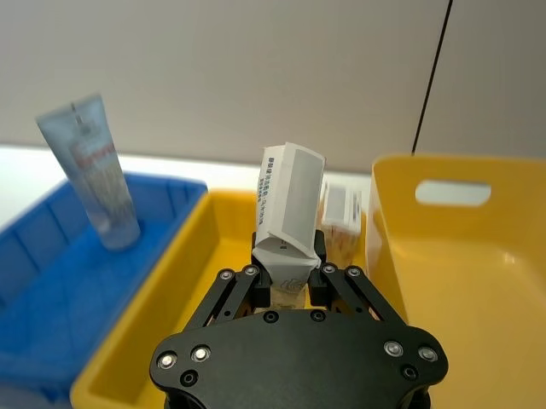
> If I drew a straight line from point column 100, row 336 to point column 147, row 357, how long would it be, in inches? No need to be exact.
Around 2 inches.
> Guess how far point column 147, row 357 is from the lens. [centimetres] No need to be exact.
28 centimetres from the camera.
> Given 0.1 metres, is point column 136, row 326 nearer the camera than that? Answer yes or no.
no
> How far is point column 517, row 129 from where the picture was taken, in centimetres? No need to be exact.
That's 47 centimetres.
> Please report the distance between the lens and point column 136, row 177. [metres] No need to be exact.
Looks like 0.41 metres.
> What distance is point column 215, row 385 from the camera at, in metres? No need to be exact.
Point column 215, row 385 sits about 0.10 metres away.
